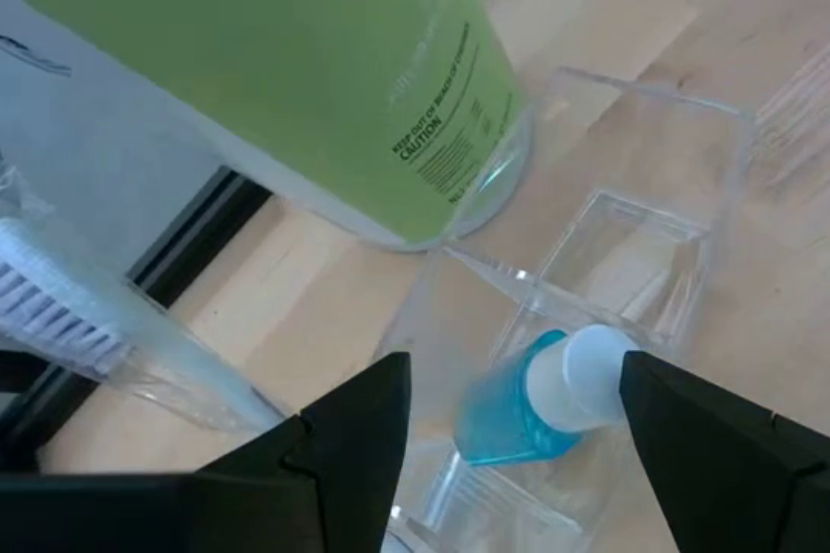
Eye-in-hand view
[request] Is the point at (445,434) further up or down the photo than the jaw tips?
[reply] Down
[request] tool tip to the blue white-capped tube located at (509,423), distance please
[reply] Roughly 3.3 centimeters
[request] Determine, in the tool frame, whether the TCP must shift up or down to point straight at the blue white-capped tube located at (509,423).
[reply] Down
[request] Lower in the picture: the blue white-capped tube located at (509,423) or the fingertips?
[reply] The blue white-capped tube located at (509,423)
